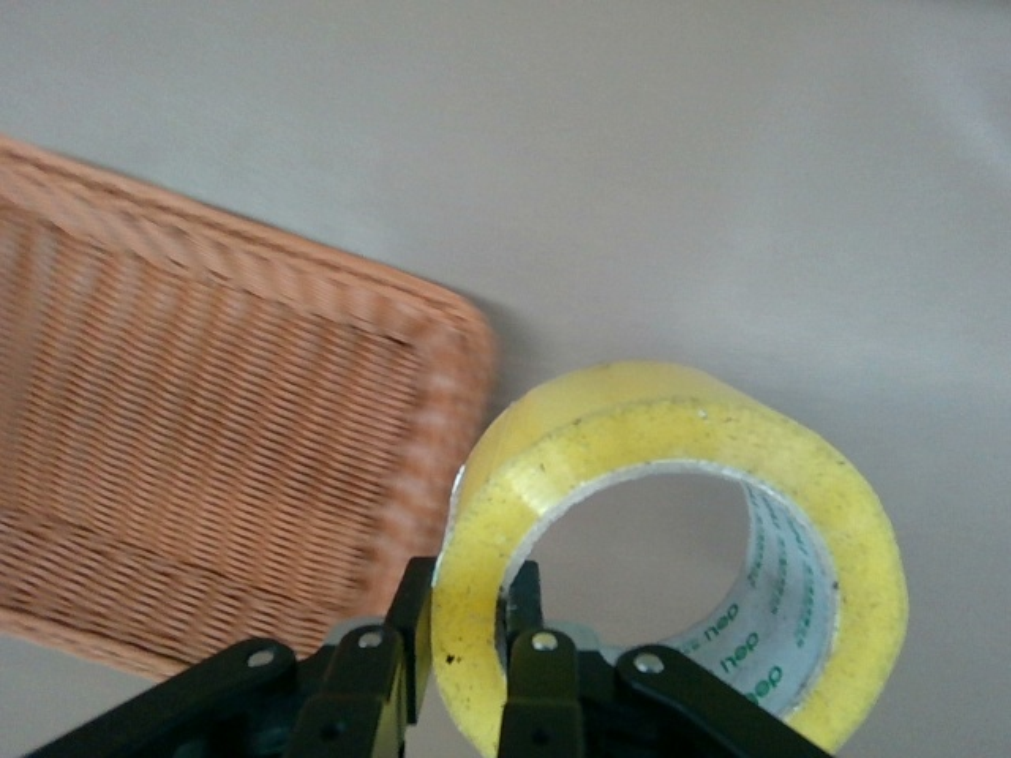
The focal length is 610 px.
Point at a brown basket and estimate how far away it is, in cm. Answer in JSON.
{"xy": [244, 403], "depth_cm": 36.1}
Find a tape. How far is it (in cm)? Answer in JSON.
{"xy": [806, 632], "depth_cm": 14.5}
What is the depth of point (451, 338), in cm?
30.8
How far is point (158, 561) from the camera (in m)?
0.369
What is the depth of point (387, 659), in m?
0.112
